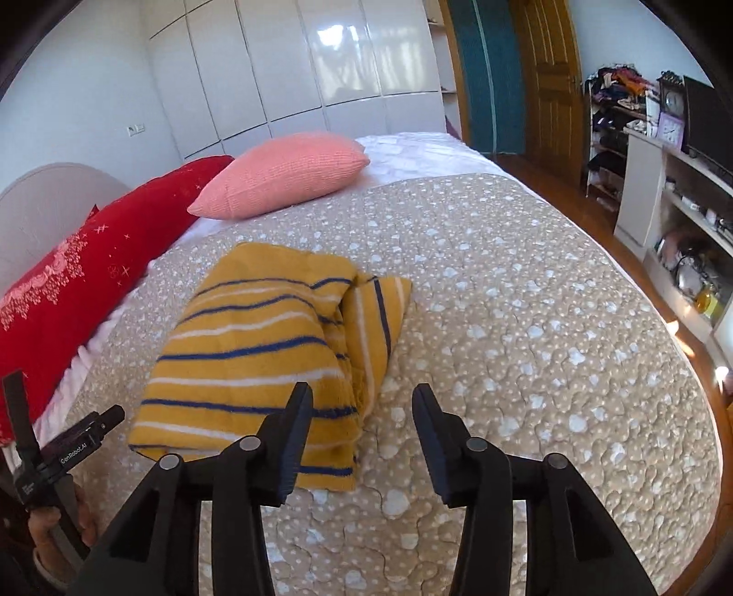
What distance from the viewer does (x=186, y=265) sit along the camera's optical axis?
47.8 centimetres

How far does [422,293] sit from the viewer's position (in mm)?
294

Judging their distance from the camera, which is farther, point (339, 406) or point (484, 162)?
point (484, 162)

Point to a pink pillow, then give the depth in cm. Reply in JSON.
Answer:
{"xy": [284, 174], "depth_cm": 50.8}

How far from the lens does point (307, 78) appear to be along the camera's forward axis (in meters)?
1.441

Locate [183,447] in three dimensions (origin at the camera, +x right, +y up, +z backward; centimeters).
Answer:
(-12.1, -9.0, -14.8)

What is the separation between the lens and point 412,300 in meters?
0.288

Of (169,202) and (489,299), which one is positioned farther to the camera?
(169,202)

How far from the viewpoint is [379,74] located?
4.704 ft

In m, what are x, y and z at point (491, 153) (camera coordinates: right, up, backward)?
(1.459, 1.802, -2.524)

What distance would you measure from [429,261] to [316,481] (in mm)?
273

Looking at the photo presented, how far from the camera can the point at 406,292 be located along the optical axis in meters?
0.280

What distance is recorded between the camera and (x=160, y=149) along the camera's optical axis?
59.08 inches

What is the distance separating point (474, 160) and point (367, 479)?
79.1 cm

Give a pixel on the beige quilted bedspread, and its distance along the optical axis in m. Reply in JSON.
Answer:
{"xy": [527, 321], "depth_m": 0.232}

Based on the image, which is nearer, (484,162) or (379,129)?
(484,162)

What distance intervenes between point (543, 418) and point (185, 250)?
675 millimetres

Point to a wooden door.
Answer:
[545,78]

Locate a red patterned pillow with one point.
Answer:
(73,294)

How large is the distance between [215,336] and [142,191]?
77.9 centimetres

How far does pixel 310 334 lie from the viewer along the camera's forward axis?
18.1 cm
